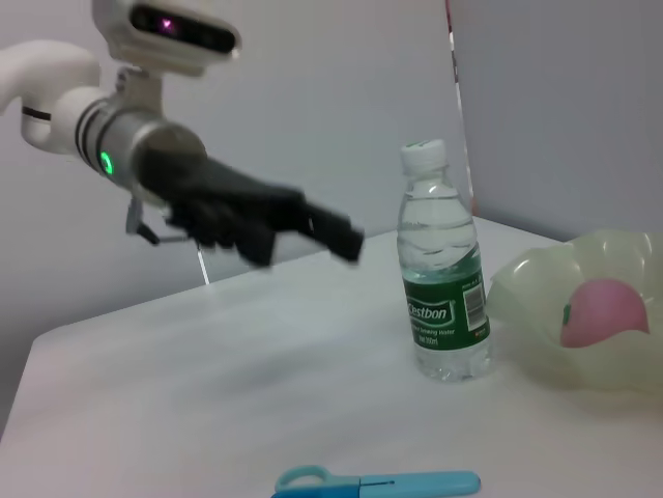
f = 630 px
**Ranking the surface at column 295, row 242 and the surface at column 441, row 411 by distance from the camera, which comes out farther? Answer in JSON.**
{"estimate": "surface at column 295, row 242"}

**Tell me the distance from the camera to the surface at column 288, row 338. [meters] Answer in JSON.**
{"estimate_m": 0.620}

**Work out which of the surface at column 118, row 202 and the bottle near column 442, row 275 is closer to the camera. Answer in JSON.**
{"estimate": "bottle near column 442, row 275"}

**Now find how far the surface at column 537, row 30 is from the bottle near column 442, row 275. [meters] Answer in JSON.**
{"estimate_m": 0.381}

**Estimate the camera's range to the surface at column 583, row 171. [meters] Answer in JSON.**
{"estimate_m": 0.679}

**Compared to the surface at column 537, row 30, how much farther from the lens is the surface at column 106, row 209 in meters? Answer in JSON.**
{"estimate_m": 0.110}

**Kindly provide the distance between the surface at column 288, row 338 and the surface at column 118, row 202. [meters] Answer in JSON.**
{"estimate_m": 0.328}

